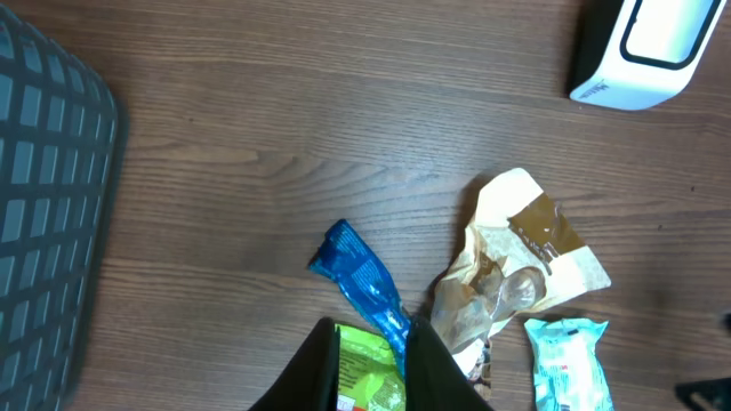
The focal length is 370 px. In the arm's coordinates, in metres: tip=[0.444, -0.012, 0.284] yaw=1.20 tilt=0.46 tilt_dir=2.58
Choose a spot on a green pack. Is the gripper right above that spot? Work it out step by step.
Green pack: at (371, 389)
Where the gripper would land: (340, 238)
Offset right in the image ≈ 0.030 m
Offset up in the image ≈ -0.143 m
Image right, in the arm's axes = (cos(yaw), sin(yaw)) = (cos(1.20), sin(1.20)) = (0.362, 0.932)
Image up, in the arm's axes = (-sin(yaw), cos(yaw)) = (-0.932, 0.362)
Move = offset right × image right + offset up × image up = 0.030 × (0.362, 0.932) + (-0.143) × (-0.932, 0.362) = (0.144, -0.024) m
New position = tip + move = (0.444, -0.012) + (0.144, -0.024) = (0.588, -0.036) m
Length of the move = √(0.144² + (-0.024)²) = 0.146 m
Lined up (within 0.02 m)? 0.146 ≥ 0.02, so no
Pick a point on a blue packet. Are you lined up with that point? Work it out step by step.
Blue packet: at (346, 262)
Where the gripper would land: (340, 238)
Offset right in the image ≈ 0.006 m
Offset up in the image ≈ -0.022 m
Image right, in the arm's axes = (cos(yaw), sin(yaw)) = (cos(1.20), sin(1.20)) = (0.362, 0.932)
Image up, in the arm's axes = (-sin(yaw), cos(yaw)) = (-0.932, 0.362)
Move = offset right × image right + offset up × image up = 0.006 × (0.362, 0.932) + (-0.022) × (-0.932, 0.362) = (0.023, -0.002) m
New position = tip + move = (0.444, -0.012) + (0.023, -0.002) = (0.467, -0.014) m
Length of the move = √(0.023² + (-0.002)²) = 0.023 m
Lined up (within 0.02 m)? 0.023 ≥ 0.02, so no
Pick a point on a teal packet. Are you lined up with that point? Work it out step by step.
Teal packet: at (569, 381)
Where the gripper would land: (340, 238)
Offset right in the image ≈ 0.237 m
Offset up in the image ≈ -0.148 m
Image right, in the arm's axes = (cos(yaw), sin(yaw)) = (cos(1.20), sin(1.20)) = (0.362, 0.932)
Image up, in the arm's axes = (-sin(yaw), cos(yaw)) = (-0.932, 0.362)
Move = offset right × image right + offset up × image up = 0.237 × (0.362, 0.932) + (-0.148) × (-0.932, 0.362) = (0.224, 0.167) m
New position = tip + move = (0.444, -0.012) + (0.224, 0.167) = (0.668, 0.155) m
Length of the move = √(0.224² + 0.167²) = 0.279 m
Lined up (within 0.02 m)? 0.279 ≥ 0.02, so no
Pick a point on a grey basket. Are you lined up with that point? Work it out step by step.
Grey basket: at (62, 150)
Where the gripper would land: (340, 238)
Offset right in the image ≈ -0.200 m
Offset up in the image ≈ 0.071 m
Image right, in the arm's axes = (cos(yaw), sin(yaw)) = (cos(1.20), sin(1.20)) = (0.362, 0.932)
Image up, in the arm's axes = (-sin(yaw), cos(yaw)) = (-0.932, 0.362)
Move = offset right × image right + offset up × image up = -0.200 × (0.362, 0.932) + 0.071 × (-0.932, 0.362) = (-0.139, -0.161) m
New position = tip + move = (0.444, -0.012) + (-0.139, -0.161) = (0.305, -0.173) m
Length of the move = √((-0.139)² + (-0.161)²) = 0.213 m
Lined up (within 0.02 m)? 0.213 ≥ 0.02, so no
